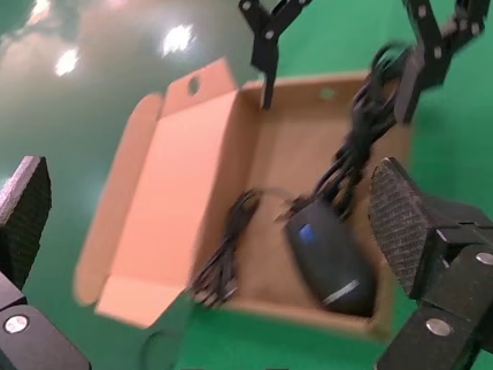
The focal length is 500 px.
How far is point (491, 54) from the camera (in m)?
0.467
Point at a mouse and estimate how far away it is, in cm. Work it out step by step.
Pixel: (329, 255)
Opposite edges: (303, 206), (359, 315)
Size in pixels = √((359 - 303)² + (315 - 206)²) = 123 px
Physical size ≈ 10.2 cm
Distance = focal length · physical size / size in pixels = 500 · 10.2 / 123 = 41.5 cm
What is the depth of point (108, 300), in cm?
60.2
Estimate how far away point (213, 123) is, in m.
0.624
